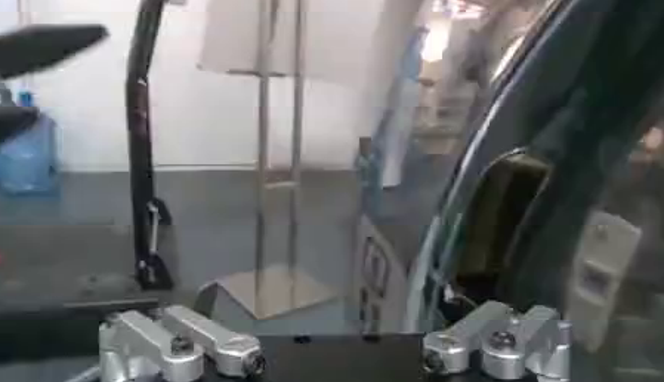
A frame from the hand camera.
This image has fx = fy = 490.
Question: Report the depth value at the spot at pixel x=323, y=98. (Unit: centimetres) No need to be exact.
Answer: 320 centimetres

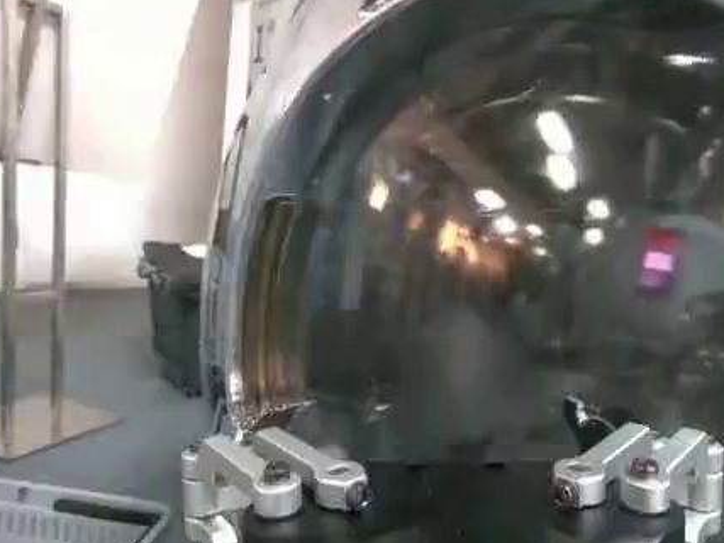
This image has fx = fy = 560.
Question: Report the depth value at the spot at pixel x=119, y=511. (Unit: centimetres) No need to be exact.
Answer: 75 centimetres

